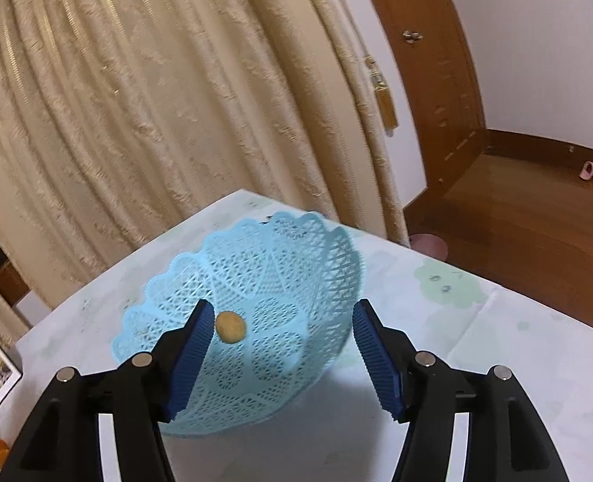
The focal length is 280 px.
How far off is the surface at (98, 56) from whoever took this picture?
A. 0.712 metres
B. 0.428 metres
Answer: B
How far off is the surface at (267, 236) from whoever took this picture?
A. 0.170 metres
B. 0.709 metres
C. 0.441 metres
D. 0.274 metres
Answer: D
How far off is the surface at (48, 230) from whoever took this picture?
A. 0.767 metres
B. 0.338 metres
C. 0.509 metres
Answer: C
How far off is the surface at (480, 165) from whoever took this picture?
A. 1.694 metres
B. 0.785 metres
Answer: A
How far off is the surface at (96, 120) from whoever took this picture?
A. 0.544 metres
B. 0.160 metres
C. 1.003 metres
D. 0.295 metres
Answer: A
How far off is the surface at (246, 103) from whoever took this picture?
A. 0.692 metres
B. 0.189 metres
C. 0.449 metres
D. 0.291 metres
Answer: A
